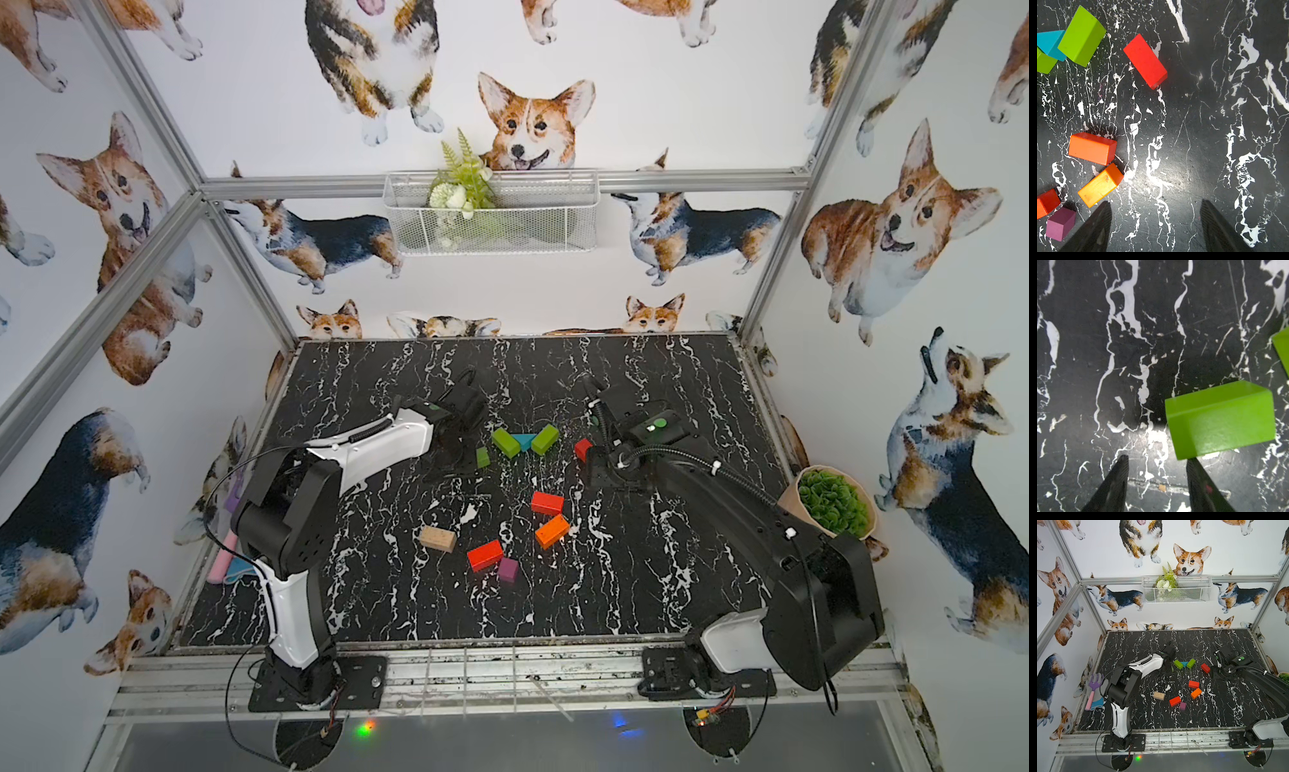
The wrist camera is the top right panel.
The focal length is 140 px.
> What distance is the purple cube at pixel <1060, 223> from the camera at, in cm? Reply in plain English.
The purple cube at pixel <1060, 223> is at a depth of 22.6 centimetres.
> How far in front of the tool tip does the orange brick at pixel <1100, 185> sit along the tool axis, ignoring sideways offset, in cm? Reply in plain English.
Depth-wise, along the approach, the orange brick at pixel <1100, 185> lies in front of the fingers by 8.7 centimetres.
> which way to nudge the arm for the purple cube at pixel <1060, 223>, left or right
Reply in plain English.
In the photo, the purple cube at pixel <1060, 223> is found to the left of the gripper.
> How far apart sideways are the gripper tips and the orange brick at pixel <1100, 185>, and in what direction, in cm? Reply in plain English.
The left/right gap between the gripper fingers and the orange brick at pixel <1100, 185> measures 8.6 centimetres to the left.
